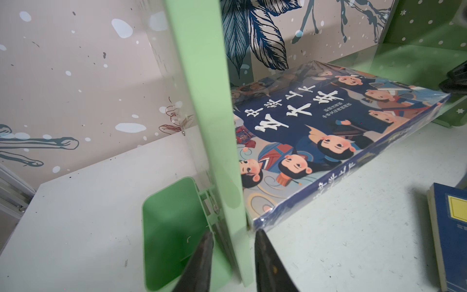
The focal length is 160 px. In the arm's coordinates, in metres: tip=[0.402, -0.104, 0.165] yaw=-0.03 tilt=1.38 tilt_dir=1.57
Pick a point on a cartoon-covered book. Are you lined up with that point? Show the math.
Cartoon-covered book: pixel (318, 117)
Going straight down, the gripper lands at: (231, 237)
Error right in the image ≈ 0.089 m
Error up in the image ≈ 0.103 m
Image right, in the arm's axes = (cos(yaw), sin(yaw)) = (cos(-0.03), sin(-0.03)) = (1.000, -0.030)
Image up, in the arm's axes = (-sin(yaw), cos(yaw)) = (0.030, 1.000)
Move = error right · image right + error up · image up = 0.089 · (1.000, -0.030) + 0.103 · (0.030, 1.000) = (0.092, 0.100) m
Target = tip + move = (0.402, -0.104) + (0.092, 0.100) = (0.494, -0.004) m
Length of the move = √(0.092² + 0.100²) = 0.136 m
Lined up (within 0.02 m)? 0.136 ≥ 0.02, so no
